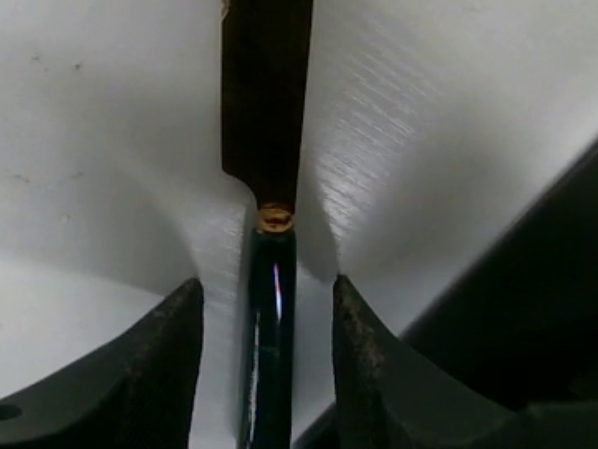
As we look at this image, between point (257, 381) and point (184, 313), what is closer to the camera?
point (184, 313)

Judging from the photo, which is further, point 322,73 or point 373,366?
point 322,73

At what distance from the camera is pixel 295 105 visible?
0.123 m

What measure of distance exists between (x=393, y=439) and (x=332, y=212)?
84 millimetres

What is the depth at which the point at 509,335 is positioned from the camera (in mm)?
167

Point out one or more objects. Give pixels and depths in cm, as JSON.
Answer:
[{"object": "gold knife", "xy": [270, 58], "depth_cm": 11.7}]

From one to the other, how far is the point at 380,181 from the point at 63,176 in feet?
0.212

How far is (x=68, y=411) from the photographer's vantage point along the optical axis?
0.244 ft

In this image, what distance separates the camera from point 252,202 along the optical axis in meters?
0.137

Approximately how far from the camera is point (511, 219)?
152 mm

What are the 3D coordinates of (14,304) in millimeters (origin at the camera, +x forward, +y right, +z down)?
(142, -63, 17)

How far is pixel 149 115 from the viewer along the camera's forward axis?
12.1 centimetres

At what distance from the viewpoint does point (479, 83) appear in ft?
0.425

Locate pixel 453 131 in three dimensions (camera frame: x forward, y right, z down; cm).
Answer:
(13.5, 3.2, -1.9)

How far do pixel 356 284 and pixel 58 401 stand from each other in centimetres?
8.9

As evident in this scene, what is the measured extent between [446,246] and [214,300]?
0.056m

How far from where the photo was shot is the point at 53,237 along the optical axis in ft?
0.439
